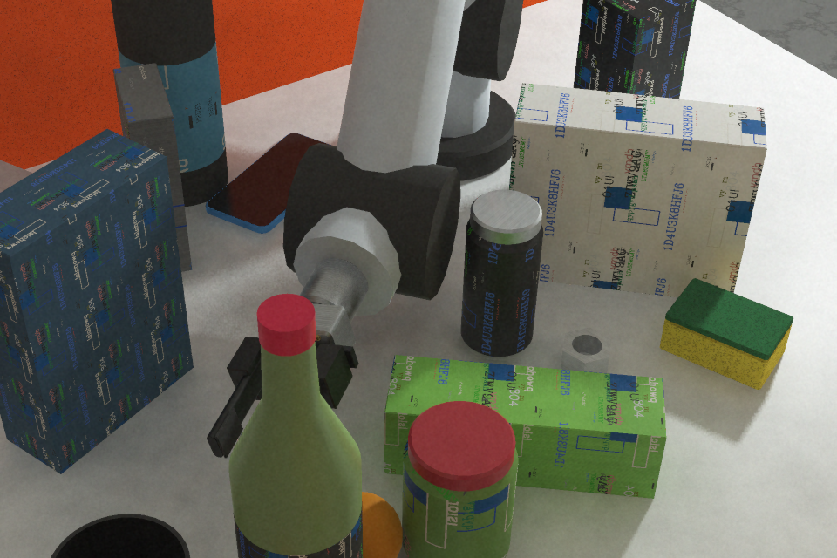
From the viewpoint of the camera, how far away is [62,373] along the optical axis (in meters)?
0.927

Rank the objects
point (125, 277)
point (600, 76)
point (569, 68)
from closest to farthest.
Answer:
point (125, 277)
point (600, 76)
point (569, 68)

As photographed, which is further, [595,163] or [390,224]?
[595,163]

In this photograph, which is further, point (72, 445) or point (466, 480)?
point (72, 445)

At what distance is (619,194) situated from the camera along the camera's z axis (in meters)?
1.085

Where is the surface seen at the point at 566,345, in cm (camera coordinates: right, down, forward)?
(12.2, 5.5, 106.4)

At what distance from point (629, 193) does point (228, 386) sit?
37.0 cm

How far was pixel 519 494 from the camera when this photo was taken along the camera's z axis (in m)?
0.966

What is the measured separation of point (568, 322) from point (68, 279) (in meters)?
0.437

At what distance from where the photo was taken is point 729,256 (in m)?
1.107

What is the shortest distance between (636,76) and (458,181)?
0.224m

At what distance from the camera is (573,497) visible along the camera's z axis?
0.965 metres

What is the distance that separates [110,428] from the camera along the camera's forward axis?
39.41 inches

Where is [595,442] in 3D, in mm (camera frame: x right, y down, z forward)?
(129, 119, 933)

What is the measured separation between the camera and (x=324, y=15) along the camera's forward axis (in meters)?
1.547

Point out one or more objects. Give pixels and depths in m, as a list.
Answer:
- jar [459, 483]: 0.836 m
- sponge [725, 333]: 1.050 m

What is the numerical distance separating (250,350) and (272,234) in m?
0.283

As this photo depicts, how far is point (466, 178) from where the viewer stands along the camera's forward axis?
127.0 cm
